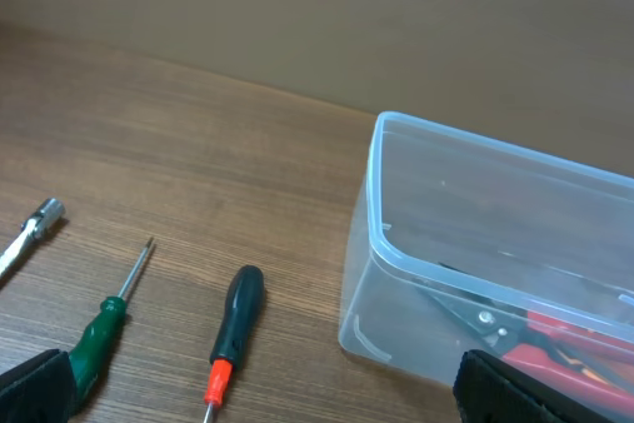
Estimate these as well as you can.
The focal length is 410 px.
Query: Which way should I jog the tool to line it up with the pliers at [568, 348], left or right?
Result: right
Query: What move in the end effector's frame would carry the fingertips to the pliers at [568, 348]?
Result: right by 15.2 cm, down by 7.2 cm, forward by 8.4 cm
